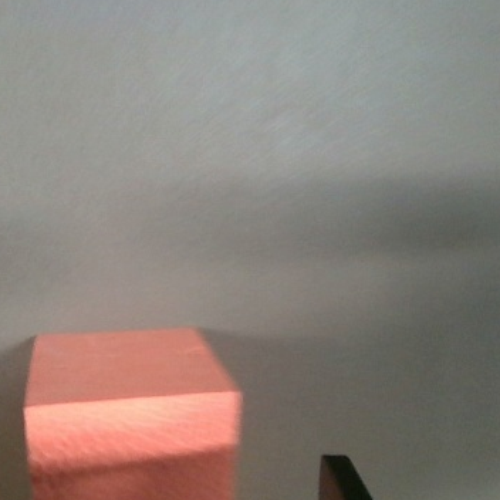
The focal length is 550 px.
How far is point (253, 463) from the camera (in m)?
0.229
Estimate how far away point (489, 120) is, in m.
0.221
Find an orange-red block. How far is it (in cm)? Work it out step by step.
Position in the image: (134, 473)
Edges: (30, 478), (234, 466)
Span in the image = sqrt((234 - 30)^2 + (478 - 466)^2) = 204 px
Real span: about 5.3 cm
Depth = focal length * real span / span in the image = 550 * 5.3 / 204 = 14.3 cm
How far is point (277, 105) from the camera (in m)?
0.202
